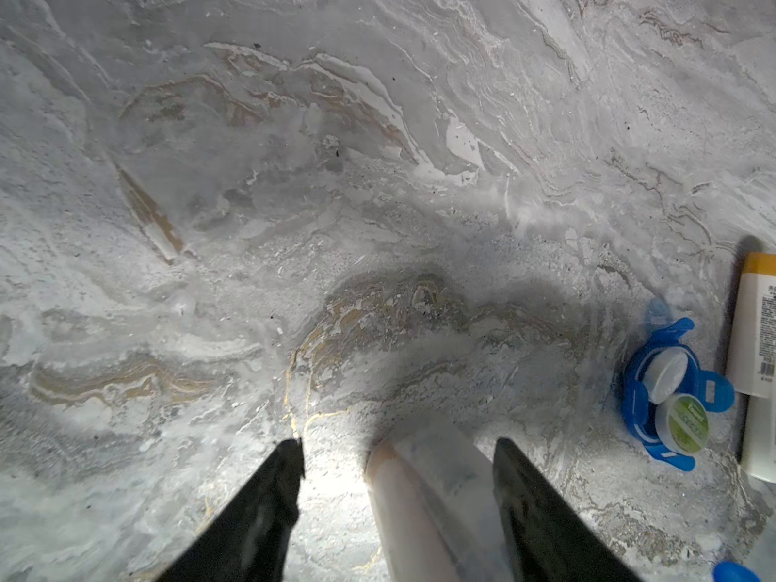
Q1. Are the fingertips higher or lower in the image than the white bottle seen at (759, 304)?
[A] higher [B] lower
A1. [B]

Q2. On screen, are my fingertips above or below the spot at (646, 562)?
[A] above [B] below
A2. [A]

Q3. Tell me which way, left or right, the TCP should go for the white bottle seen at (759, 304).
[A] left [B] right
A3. [B]

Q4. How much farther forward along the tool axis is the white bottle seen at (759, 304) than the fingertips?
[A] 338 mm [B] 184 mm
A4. [B]

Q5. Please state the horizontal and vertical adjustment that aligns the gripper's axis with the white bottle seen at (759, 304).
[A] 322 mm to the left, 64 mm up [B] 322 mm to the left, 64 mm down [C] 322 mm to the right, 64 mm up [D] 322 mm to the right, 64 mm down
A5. [D]

